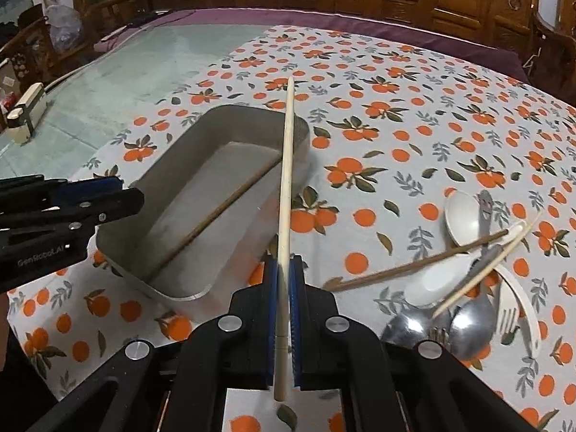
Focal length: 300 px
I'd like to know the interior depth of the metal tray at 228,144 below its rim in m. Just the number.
0.049
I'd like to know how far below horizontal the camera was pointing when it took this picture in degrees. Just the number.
53
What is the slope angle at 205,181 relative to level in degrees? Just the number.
1
